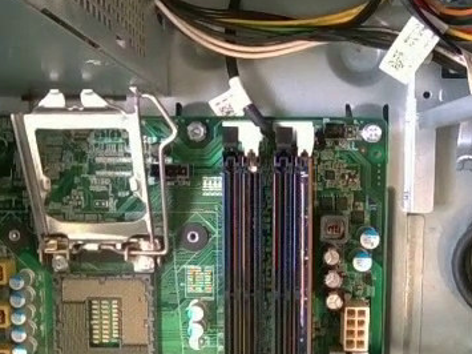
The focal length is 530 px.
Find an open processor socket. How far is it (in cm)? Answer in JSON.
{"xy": [104, 328], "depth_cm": 22.2}
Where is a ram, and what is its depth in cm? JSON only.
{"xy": [302, 261], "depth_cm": 21.0}
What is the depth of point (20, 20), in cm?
10.5
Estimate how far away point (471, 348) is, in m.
0.240
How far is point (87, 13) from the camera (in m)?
0.125
